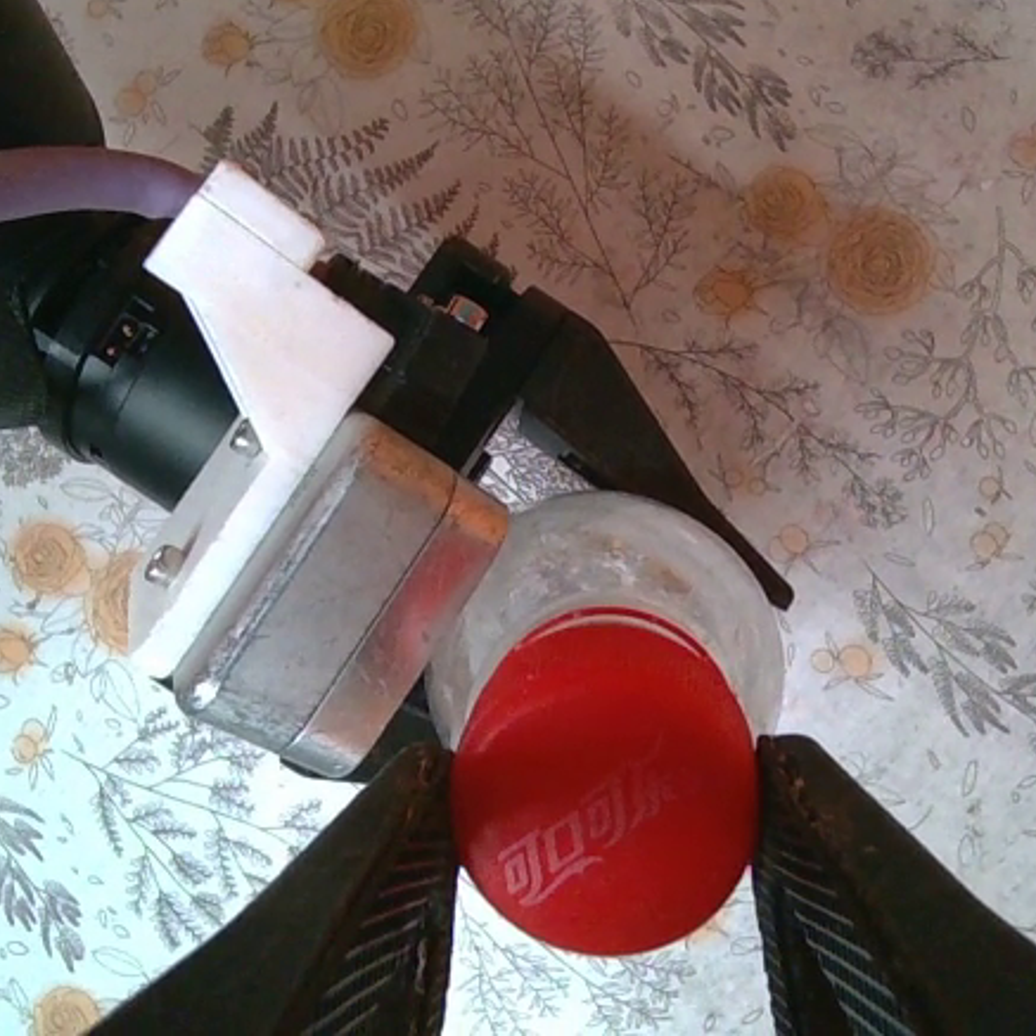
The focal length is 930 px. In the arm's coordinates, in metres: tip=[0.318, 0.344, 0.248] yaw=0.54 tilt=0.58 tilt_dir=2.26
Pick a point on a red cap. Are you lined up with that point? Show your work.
Red cap: at (608, 764)
Spot straight below the gripper: (606, 784)
Gap right in the image ≈ 0.001 m
Gap up in the image ≈ 0.004 m
Image right, in the arm's axes = (cos(yaw), sin(yaw)) = (cos(0.54), sin(0.54)) = (0.858, 0.514)
Image up, in the arm's axes = (-sin(yaw), cos(yaw)) = (-0.514, 0.858)
Move = gap right * image right + gap up * image up = 0.001 * (0.858, 0.514) + 0.004 * (-0.514, 0.858) = (-0.001, 0.004) m
New position = tip + move = (0.318, 0.344) + (-0.001, 0.004) = (0.317, 0.348) m
Length of the move = sqrt((-0.001)^2 + 0.004^2) = 0.004 m
Lined up (within 0.02 m)? 0.004 < 0.02, so yes
